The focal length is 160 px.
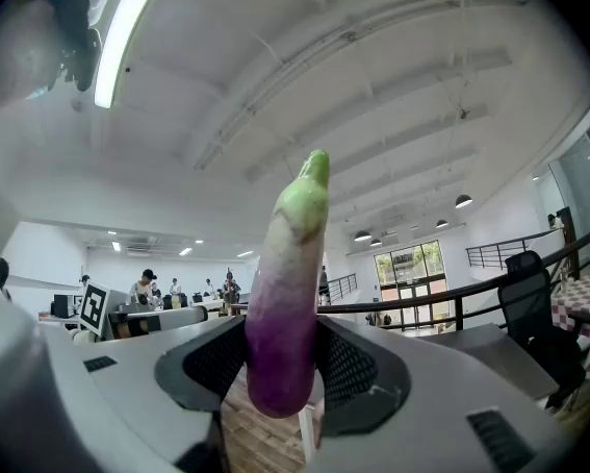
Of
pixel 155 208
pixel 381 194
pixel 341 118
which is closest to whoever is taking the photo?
pixel 155 208

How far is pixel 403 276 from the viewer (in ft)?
22.008

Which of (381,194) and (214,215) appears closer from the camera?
(214,215)

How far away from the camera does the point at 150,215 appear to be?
1813 millimetres

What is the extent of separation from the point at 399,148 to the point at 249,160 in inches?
136.28

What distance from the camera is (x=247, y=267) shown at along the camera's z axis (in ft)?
22.825

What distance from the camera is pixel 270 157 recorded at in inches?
116.11

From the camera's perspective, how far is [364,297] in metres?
7.166

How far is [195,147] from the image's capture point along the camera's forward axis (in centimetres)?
202.9

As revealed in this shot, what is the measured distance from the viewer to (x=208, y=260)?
252.73 inches

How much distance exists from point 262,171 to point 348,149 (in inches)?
77.17

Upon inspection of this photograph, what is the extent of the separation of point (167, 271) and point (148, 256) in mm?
958

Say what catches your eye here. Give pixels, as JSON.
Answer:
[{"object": "eggplant", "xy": [286, 303]}]

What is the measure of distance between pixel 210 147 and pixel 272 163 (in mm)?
1285

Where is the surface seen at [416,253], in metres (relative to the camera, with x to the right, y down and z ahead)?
(5.942, 0.808, 6.659)

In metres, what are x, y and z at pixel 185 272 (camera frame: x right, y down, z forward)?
(-4.541, 1.499, 5.588)

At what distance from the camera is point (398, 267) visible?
22.585ft

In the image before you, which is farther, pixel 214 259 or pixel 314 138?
pixel 214 259
